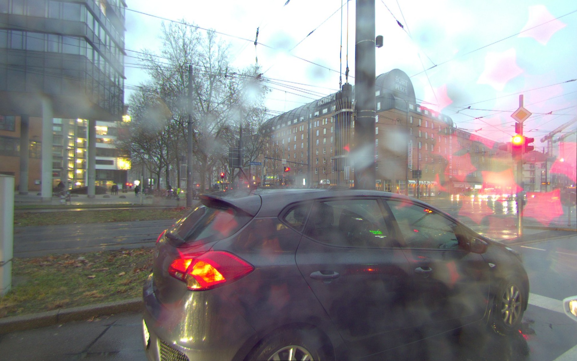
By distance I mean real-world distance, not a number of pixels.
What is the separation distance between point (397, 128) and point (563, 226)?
59985mm

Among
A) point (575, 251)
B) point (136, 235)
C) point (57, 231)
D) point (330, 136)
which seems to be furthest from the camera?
point (57, 231)

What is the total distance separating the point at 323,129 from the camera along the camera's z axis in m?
6.25

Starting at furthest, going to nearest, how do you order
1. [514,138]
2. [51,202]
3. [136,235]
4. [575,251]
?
[514,138]
[51,202]
[136,235]
[575,251]

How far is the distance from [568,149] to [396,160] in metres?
60.0

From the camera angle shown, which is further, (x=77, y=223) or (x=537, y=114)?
(x=77, y=223)

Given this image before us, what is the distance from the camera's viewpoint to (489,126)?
34.5ft

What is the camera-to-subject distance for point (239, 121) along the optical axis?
38188 millimetres

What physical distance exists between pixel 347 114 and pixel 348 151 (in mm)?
727

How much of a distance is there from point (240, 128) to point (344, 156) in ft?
112

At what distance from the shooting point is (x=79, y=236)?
29.0 feet

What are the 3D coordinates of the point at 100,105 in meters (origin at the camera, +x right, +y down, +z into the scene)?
(-21.41, -8.36, 33.39)

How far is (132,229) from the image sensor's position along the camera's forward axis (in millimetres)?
10450

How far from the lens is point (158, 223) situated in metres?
12.2

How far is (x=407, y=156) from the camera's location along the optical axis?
69.8m

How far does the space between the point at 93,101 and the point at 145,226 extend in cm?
2791

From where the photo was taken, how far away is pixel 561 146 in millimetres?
9475

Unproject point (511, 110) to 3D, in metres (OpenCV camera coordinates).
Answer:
(7.59, -2.39, 10.17)

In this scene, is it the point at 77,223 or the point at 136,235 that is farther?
the point at 77,223

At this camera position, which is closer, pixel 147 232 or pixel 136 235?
pixel 136 235

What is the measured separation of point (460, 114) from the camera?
10.9 meters

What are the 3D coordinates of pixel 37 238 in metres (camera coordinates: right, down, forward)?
(-7.40, 1.55, 8.64)

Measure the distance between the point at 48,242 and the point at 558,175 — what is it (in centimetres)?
1535
